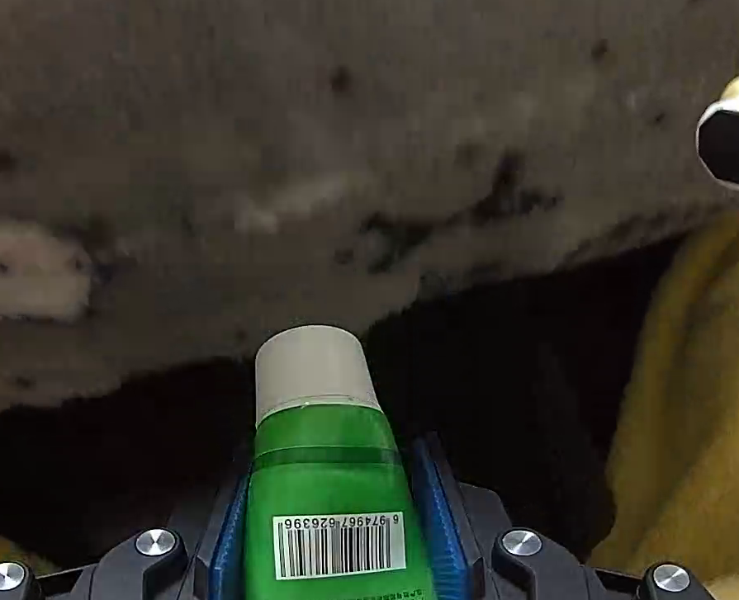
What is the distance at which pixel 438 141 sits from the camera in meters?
0.171

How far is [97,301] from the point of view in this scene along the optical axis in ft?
0.552

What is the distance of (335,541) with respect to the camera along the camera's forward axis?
0.084 metres

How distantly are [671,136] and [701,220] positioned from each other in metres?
0.140

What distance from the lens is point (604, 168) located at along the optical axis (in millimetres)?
215

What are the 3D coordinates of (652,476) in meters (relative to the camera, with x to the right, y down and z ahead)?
(0.190, 0.115, 0.287)

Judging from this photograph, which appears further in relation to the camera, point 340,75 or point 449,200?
point 449,200

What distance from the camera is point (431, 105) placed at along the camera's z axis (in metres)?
0.156

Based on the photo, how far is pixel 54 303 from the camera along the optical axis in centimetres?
15.9

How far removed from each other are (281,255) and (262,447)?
0.102 metres

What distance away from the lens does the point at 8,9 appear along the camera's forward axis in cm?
8.6

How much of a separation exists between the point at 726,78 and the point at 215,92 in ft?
0.752

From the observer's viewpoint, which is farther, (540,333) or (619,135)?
(540,333)

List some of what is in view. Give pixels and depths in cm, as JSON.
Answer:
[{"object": "green tube", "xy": [341, 581], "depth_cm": 7.9}]

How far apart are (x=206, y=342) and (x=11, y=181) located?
12.0 centimetres

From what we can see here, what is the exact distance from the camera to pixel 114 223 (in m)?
0.144

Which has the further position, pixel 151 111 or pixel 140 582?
pixel 151 111

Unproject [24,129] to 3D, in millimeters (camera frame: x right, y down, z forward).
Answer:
(-91, -47, 107)
